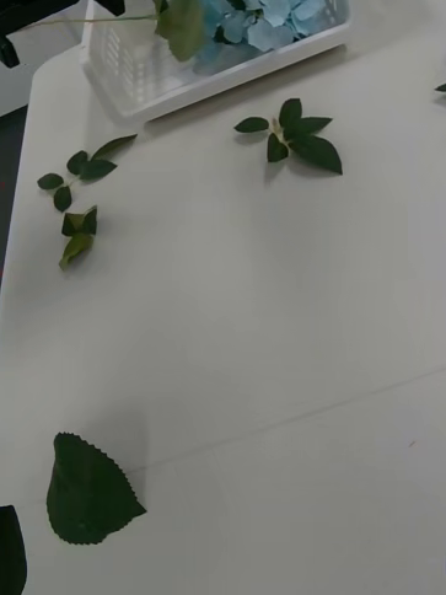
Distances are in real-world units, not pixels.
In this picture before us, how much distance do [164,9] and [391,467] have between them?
0.681 m

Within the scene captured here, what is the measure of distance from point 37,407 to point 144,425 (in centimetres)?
13.0

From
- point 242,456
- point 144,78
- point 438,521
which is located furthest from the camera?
point 144,78

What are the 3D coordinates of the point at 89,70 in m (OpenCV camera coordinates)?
(-0.178, -0.301, 0.628)

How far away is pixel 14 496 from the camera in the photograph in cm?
44.5

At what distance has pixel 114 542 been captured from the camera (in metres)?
0.387

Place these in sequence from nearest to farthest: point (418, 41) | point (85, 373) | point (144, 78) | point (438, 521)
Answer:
point (438, 521) → point (85, 373) → point (418, 41) → point (144, 78)

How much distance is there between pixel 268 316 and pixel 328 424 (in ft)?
0.380

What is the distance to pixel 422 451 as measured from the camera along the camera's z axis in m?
0.343

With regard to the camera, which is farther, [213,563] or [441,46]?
[441,46]

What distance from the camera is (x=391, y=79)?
1.869 ft

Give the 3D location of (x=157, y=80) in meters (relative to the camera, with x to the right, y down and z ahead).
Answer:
(-0.103, -0.343, 0.750)

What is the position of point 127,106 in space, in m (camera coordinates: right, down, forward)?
(-0.139, -0.277, 0.688)

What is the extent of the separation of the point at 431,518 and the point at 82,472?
0.262 meters

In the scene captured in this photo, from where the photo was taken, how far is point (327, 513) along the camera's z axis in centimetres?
34.4

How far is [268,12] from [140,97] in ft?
0.734

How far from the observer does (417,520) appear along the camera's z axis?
1.058 ft

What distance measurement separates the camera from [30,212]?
2.265 ft

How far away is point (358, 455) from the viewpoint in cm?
35.7

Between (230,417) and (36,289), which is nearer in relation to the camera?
(230,417)

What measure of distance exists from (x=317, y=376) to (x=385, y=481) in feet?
0.310

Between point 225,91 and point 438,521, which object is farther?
point 225,91

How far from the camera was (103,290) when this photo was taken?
54.6 centimetres
